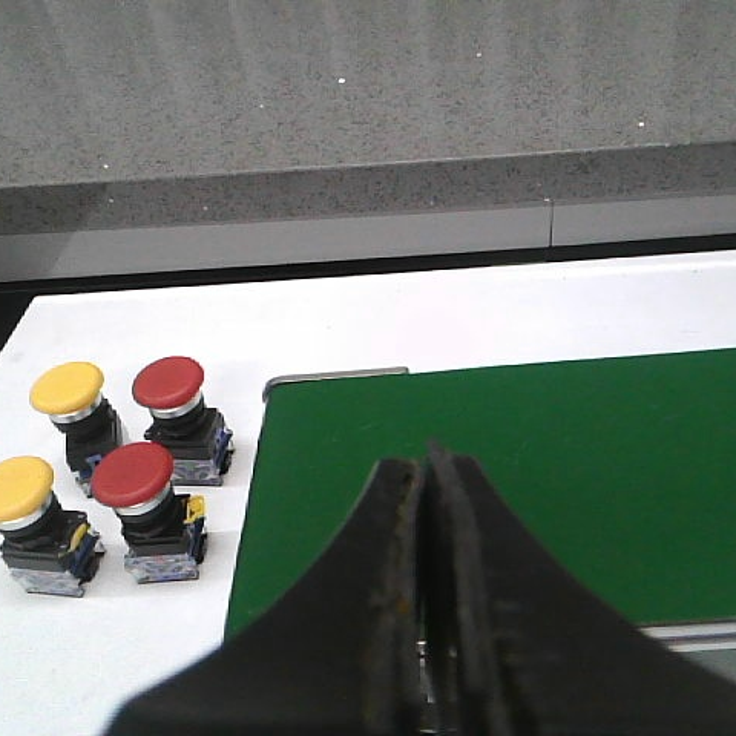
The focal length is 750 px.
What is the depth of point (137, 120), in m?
0.615
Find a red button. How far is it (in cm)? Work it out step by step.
Pixel: (169, 382)
Opposite edges: (134, 382), (201, 382)
Size in the image = 201 - 134 = 67 px
Actual size ≈ 3.7 cm
Distance from the camera = focal length × actual size / size in the image = 750 × 3.7 / 67 = 41.4 cm
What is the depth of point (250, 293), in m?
0.588
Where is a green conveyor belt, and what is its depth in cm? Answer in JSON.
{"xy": [715, 483], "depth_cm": 33.6}
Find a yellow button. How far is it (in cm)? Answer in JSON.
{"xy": [13, 489], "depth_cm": 35.4}
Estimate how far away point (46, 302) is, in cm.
59.7
